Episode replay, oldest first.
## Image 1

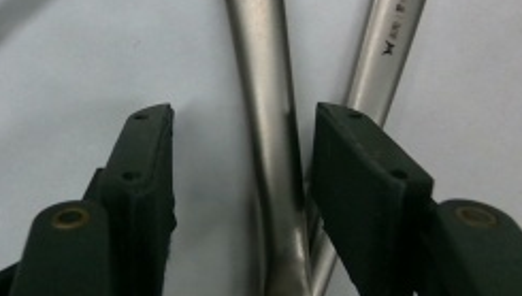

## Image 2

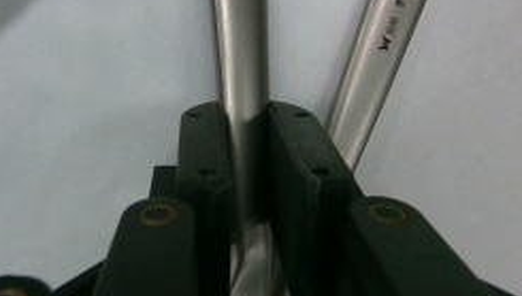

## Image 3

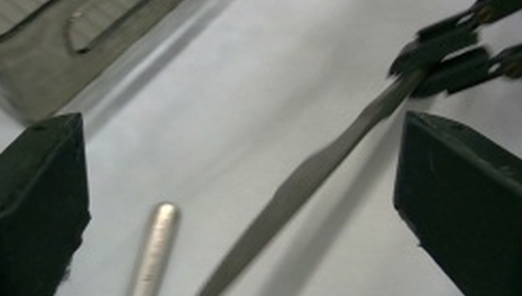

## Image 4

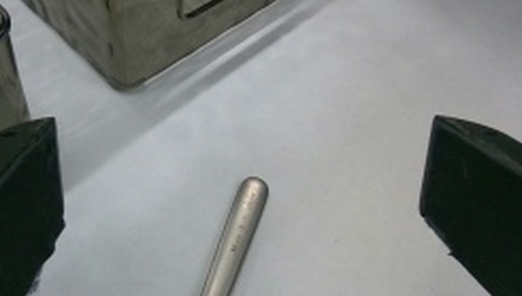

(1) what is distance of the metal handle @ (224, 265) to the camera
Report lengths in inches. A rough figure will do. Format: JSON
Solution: {"value_in": 7}
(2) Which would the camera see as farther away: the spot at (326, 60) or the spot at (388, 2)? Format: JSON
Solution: {"value": "spot at (388, 2)"}
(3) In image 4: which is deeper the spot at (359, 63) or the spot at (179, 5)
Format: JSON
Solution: {"value": "spot at (359, 63)"}
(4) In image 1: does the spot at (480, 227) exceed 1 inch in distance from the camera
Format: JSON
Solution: {"value": true}
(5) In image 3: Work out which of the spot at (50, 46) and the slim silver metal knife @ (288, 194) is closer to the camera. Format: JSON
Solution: {"value": "spot at (50, 46)"}
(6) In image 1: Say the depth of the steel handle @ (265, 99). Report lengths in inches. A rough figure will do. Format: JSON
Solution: {"value_in": 4}
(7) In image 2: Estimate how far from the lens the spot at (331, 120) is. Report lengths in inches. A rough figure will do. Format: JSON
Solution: {"value_in": 4}
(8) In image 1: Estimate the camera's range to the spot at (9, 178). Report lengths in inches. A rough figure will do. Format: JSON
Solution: {"value_in": 4}
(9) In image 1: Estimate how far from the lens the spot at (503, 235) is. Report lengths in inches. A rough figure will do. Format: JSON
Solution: {"value_in": 3}
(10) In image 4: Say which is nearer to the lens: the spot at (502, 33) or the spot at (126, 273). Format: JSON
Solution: {"value": "spot at (126, 273)"}
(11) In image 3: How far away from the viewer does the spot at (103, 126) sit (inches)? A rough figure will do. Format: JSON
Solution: {"value_in": 9}
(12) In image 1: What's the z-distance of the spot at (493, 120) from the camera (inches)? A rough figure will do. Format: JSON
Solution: {"value_in": 5}
